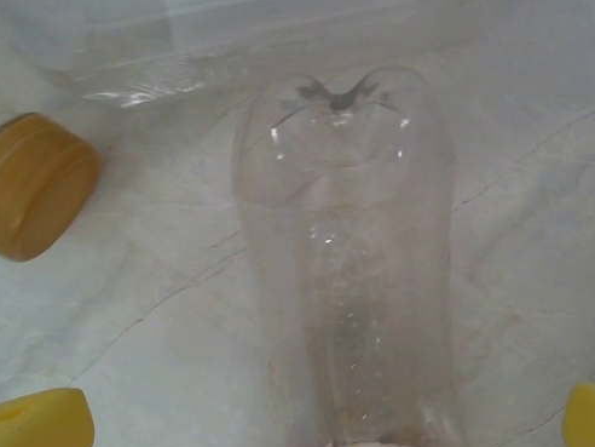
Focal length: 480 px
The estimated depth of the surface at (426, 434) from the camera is 0.164 m.
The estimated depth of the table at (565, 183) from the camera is 0.165 m.
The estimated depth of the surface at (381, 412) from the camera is 0.163 m.
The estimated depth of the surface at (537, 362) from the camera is 0.167 m.
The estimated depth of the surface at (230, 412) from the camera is 0.167 m.
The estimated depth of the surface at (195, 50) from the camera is 0.128 m.
